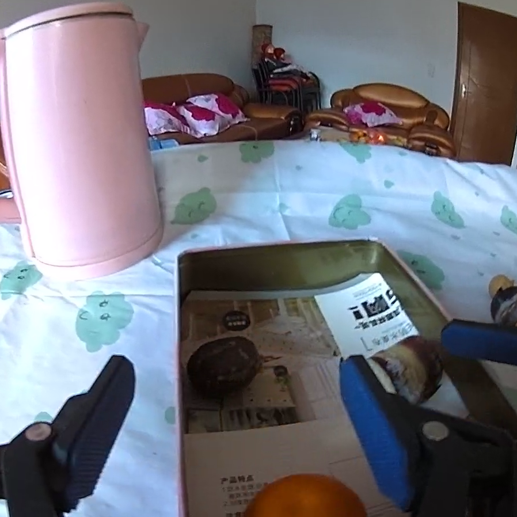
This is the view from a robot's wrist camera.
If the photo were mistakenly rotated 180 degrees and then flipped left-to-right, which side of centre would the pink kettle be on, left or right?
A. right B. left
B.
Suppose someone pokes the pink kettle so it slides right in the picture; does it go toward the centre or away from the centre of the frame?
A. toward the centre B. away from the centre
A.
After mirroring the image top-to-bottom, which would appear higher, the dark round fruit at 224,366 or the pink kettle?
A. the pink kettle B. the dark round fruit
B.
